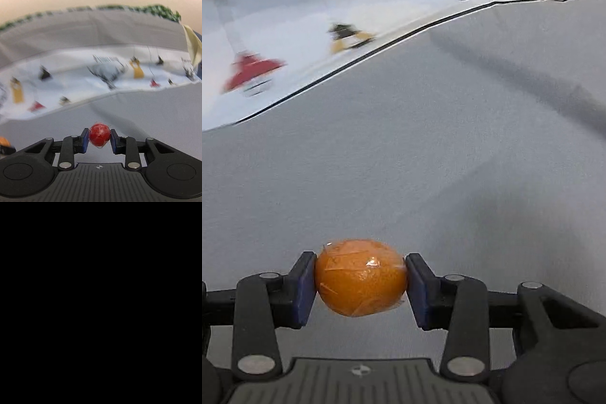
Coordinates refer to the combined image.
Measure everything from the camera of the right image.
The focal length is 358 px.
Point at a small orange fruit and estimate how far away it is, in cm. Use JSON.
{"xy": [361, 277], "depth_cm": 12.3}
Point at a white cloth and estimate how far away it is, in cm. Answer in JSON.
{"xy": [325, 13], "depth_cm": 45.1}
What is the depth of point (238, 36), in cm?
42.2
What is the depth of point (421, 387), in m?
0.055
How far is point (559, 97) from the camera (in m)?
0.359
